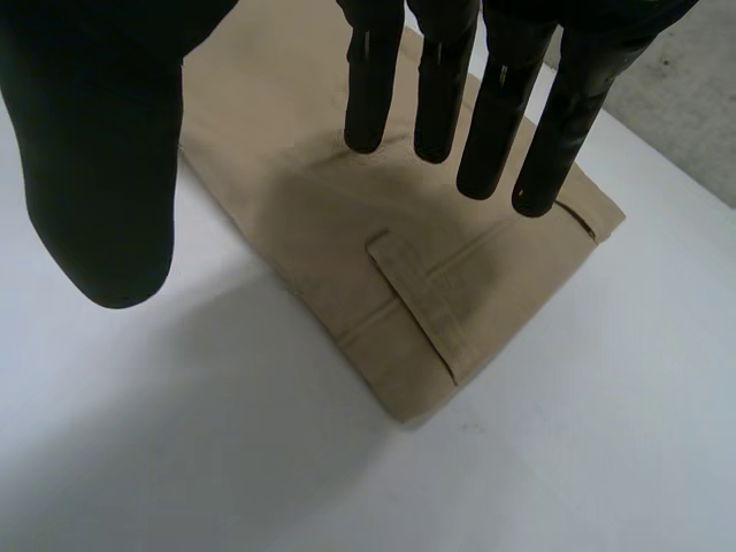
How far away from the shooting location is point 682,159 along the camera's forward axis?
0.549 meters

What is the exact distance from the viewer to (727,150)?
520 millimetres

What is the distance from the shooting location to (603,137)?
52.0 centimetres

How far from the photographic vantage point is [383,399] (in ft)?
0.559

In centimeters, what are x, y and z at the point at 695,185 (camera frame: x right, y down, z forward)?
(39.2, -10.3, 53.1)

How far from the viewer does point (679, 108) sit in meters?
0.534

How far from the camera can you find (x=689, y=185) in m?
0.525

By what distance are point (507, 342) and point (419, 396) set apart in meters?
0.059

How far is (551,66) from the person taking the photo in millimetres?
603

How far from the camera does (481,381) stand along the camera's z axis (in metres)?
0.190

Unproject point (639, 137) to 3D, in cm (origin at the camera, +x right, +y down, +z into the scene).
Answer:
(34.9, -17.1, 56.8)

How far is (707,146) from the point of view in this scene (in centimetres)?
53.0

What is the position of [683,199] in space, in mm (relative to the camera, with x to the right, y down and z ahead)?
(346, -79, 486)
